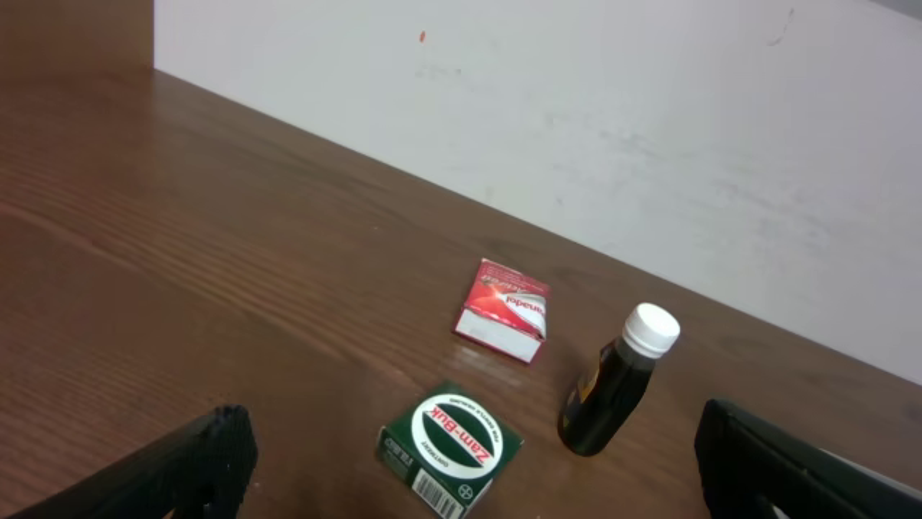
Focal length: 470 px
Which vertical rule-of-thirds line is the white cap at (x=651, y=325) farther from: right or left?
left
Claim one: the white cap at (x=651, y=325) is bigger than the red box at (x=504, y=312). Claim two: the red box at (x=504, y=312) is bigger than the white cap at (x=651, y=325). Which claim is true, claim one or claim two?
claim two
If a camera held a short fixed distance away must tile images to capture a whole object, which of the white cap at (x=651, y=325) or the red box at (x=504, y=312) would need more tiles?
the red box
